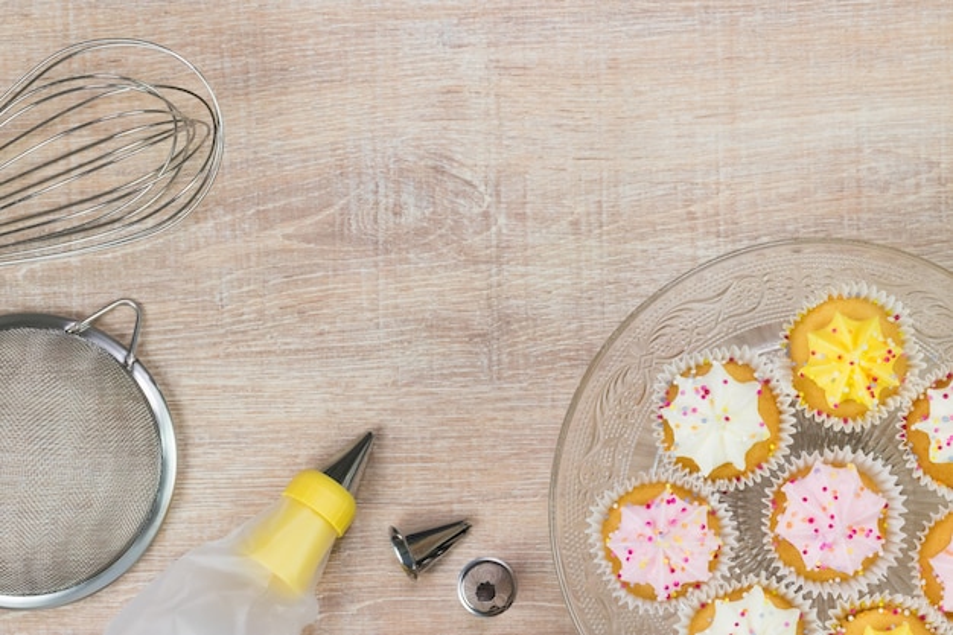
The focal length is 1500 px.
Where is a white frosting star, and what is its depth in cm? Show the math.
Pixel: (714, 419)
Opposite edges: (711, 366), (722, 465)
Apparent size = sqrt((722 - 711)^2 + (465 - 366)^2) = 100 px
True size ≈ 4.2 cm
Distance from the camera = focal length * true size / apparent size = 1500 * 4.2 / 100 = 63.0 cm
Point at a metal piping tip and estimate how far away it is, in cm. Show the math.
Pixel: (425, 545)
Opposite edges: (398, 558), (469, 527)
Apparent size = sqrt((469 - 398)^2 + (558 - 527)^2) = 77 px
True size ≈ 3.4 cm
Distance from the camera = focal length * true size / apparent size = 1500 * 3.4 / 77 = 66.2 cm
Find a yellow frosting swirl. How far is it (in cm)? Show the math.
Pixel: (851, 361)
Opposite edges: (807, 340), (898, 382)
Apparent size = sqrt((898 - 807)^2 + (382 - 340)^2) = 100 px
True size ≈ 4.2 cm
Distance from the camera = focal length * true size / apparent size = 1500 * 4.2 / 100 = 63.0 cm
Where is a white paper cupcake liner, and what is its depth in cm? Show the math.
Pixel: (891, 523)
Opposite edges: (830, 596), (856, 453)
Apparent size = sqrt((856 - 830)^2 + (596 - 453)^2) = 145 px
True size ≈ 6.3 cm
Distance from the camera = focal length * true size / apparent size = 1500 * 6.3 / 145 = 65.2 cm
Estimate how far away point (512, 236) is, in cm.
66.0
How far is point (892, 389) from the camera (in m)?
0.644
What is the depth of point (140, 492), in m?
0.664
